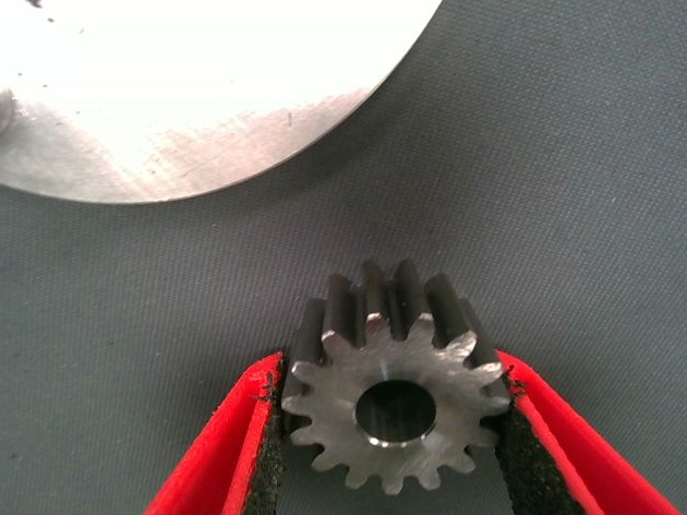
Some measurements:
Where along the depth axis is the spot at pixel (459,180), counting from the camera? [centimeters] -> The spot at pixel (459,180) appears at a camera distance of 8.7 centimeters.
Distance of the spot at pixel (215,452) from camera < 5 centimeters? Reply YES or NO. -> NO
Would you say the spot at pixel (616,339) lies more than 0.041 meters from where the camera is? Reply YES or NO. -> YES
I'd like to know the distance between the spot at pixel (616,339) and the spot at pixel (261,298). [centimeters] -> The real-world distance between the spot at pixel (616,339) and the spot at pixel (261,298) is approximately 8.6 centimeters.
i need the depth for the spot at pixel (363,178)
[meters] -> Looking through the camera, the spot at pixel (363,178) is about 0.088 meters away.
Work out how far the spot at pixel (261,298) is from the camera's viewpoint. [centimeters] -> The spot at pixel (261,298) sits 9.7 centimeters from the camera.
